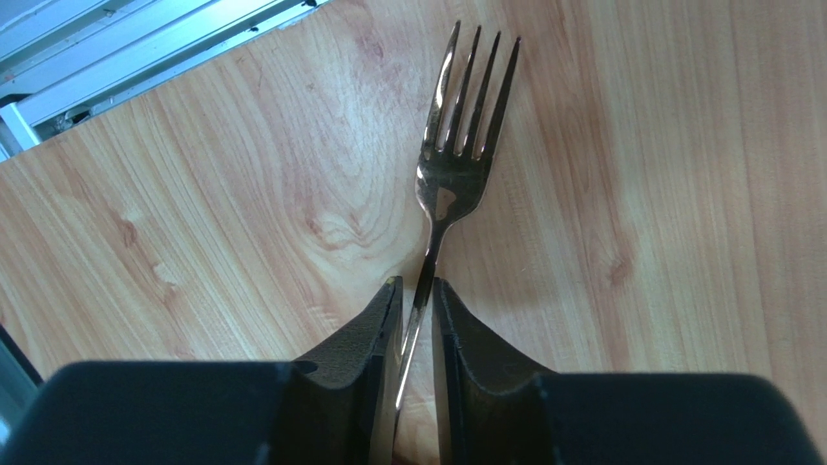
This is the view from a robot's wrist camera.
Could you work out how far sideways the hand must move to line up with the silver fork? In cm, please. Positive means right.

+1.1

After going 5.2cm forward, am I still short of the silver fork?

no

